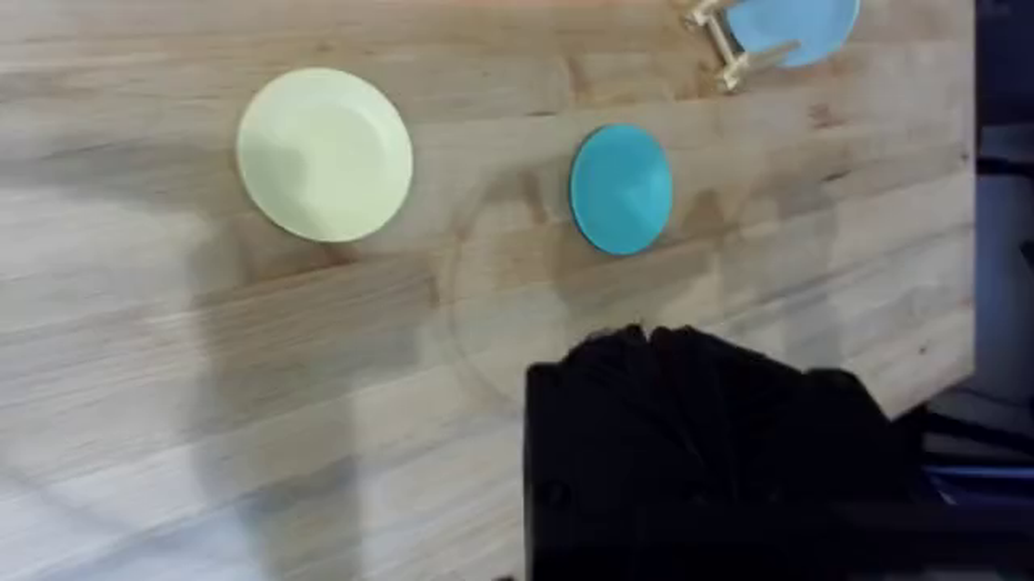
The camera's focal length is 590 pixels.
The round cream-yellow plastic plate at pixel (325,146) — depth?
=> 39.8 cm.
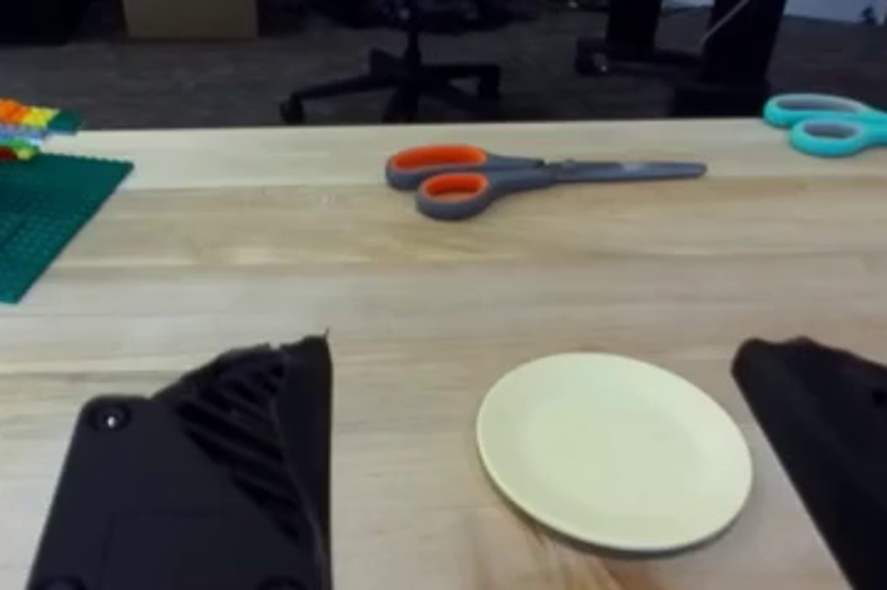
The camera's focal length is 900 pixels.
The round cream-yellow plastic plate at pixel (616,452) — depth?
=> 39.2 cm.
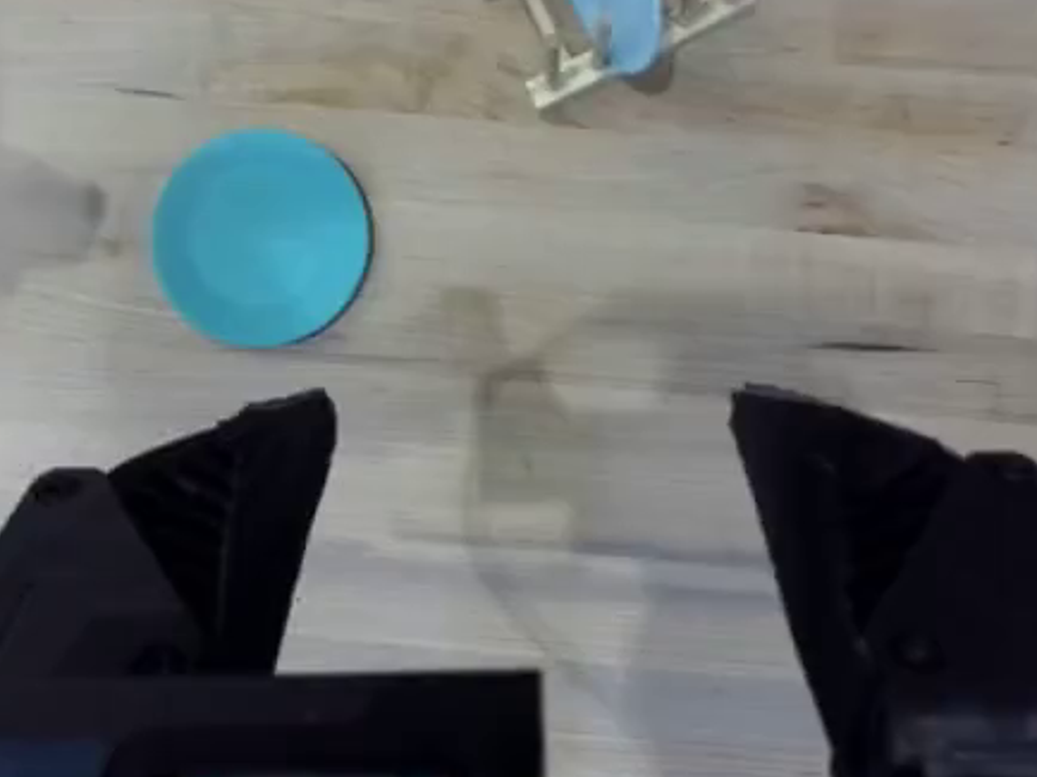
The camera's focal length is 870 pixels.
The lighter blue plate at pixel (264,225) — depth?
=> 46.3 cm.
